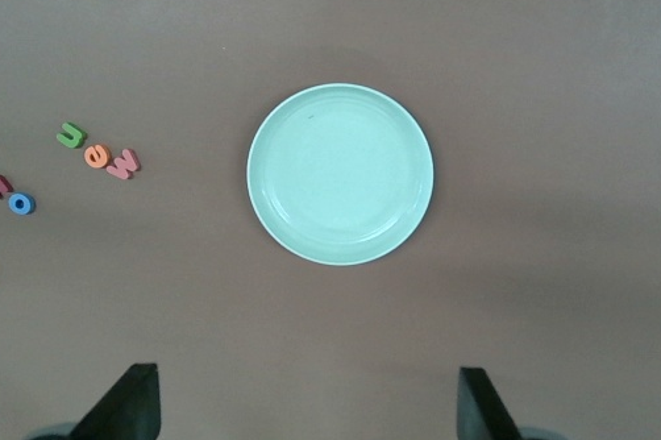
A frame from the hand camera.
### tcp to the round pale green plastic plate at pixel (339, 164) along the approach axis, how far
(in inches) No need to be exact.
16 inches

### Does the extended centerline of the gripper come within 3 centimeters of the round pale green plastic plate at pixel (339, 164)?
nope

